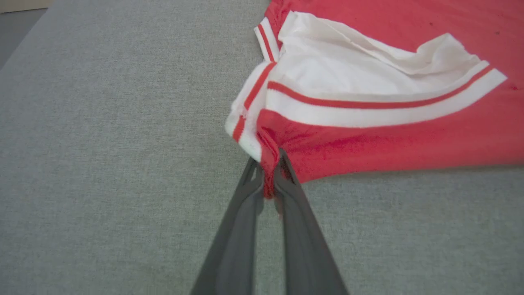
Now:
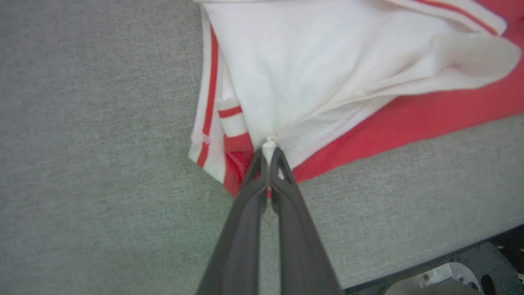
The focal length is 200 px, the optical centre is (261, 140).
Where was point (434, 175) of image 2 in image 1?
[455, 284]
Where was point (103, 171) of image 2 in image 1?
[186, 212]
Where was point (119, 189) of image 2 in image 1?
[193, 229]
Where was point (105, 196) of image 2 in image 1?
[181, 232]
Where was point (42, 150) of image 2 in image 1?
[147, 186]
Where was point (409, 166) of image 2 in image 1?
[432, 270]
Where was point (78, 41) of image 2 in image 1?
[193, 117]
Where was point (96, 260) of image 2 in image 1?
[157, 282]
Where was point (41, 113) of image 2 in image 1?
[155, 159]
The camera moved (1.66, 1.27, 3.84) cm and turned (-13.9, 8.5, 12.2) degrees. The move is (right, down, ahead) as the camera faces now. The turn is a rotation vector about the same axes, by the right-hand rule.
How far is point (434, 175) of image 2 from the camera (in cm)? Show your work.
Match in image 1: (455, 284)
Lens distortion: too large to triangulate
Estimated depth ~ 11.0 cm
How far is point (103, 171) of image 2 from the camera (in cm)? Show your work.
Match in image 1: (186, 212)
Lens distortion: small
With the camera's turn undone = (186, 212) rotated by (13.9, -8.5, -12.2) degrees = (169, 181)
Parallax in x = 169 - 103 = 66 px
Pixels from centre = 169 - 261 = -92 px
Depth = (focal length * move right - pixels from centre * move ahead) / parallax = (200 * 1.66 - (-92) * 3.84) / 66 = (332 - (-353.28)) / 66 = 685.28 / 66 = 10.4 cm
